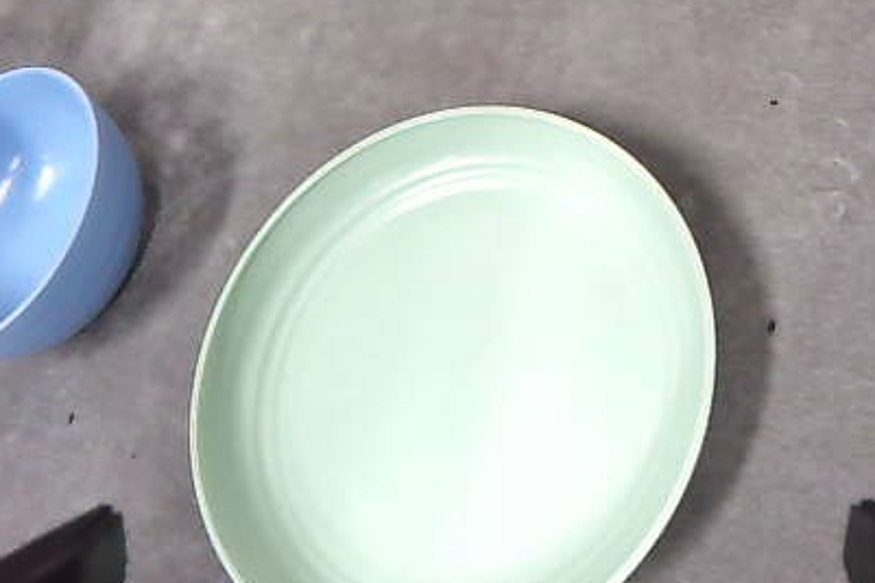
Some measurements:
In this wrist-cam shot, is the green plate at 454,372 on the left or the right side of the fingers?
Left for the green plate at 454,372.
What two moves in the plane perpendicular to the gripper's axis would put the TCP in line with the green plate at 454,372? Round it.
The gripper should go 1 cm left and 8 cm down.
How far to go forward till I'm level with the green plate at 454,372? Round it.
Still 22 cm.
